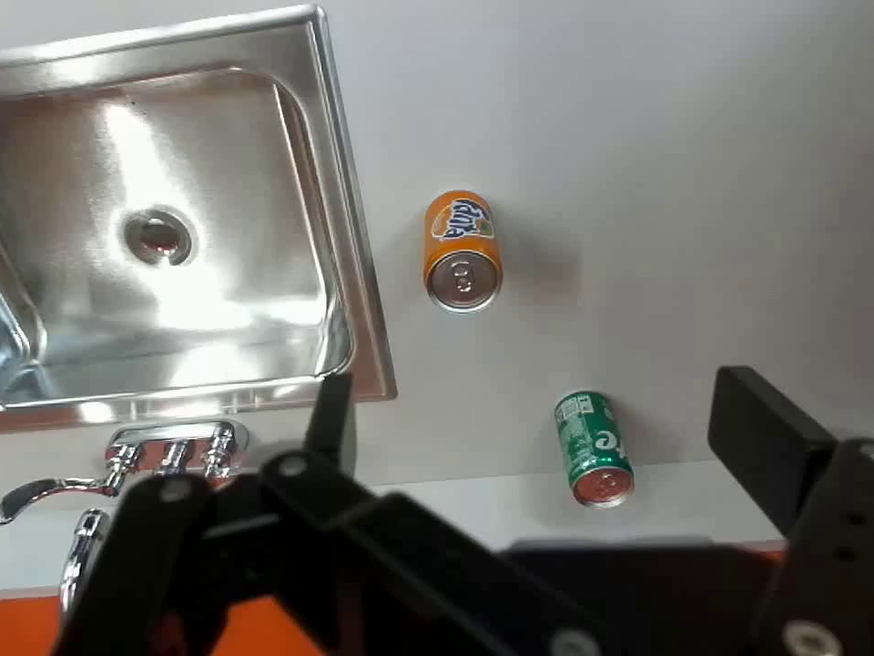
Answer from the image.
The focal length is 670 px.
Operator: Looking at the picture, what's the actual width of the orange can?
A. 1.2 centimeters B. 2.6 centimeters C. 11.5 centimeters D. 5.4 centimeters
Robot: D. 5.4 centimeters
Operator: Compute the depth of the desk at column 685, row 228 in camera coordinates.
A. 17.5 centimeters B. 31.2 centimeters C. 55.8 centimeters D. 99.7 centimeters
Robot: C. 55.8 centimeters
Operator: Of the sink and the orange can, which is a longer way from the camera?
A. the sink B. the orange can
Robot: A. the sink
Operator: how far is the desk from the orange can at column 462, row 251 in real life
A. 21.1 centimeters B. 34.9 centimeters C. 58.0 centimeters
Robot: A. 21.1 centimeters
